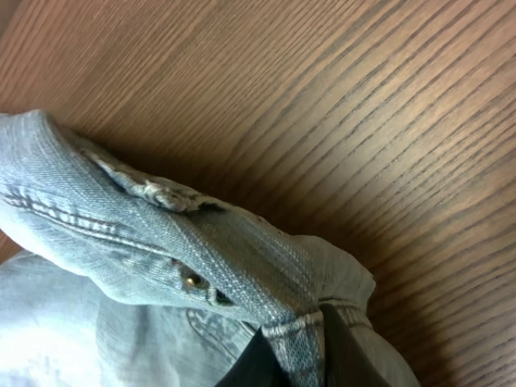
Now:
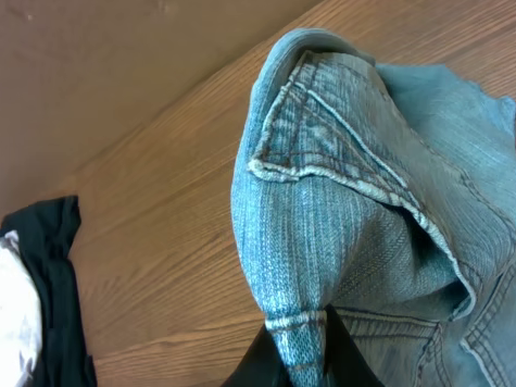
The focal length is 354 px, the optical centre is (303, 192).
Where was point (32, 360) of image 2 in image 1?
out of view
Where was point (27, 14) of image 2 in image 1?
out of view
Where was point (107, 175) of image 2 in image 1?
out of view
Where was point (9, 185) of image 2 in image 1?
out of view
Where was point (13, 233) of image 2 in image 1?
out of view
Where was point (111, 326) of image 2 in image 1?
out of view
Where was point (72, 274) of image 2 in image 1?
out of view
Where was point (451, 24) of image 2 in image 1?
out of view
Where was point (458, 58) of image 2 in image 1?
out of view
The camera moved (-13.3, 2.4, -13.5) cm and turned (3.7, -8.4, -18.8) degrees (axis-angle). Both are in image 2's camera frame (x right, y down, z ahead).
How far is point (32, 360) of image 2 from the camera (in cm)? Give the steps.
Same point in image 1: out of view, so can't triangulate
Estimated depth ≈ 61.8 cm
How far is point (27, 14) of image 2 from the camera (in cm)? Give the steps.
Same point in image 1: out of view, so can't triangulate
Estimated depth ≈ 38.6 cm
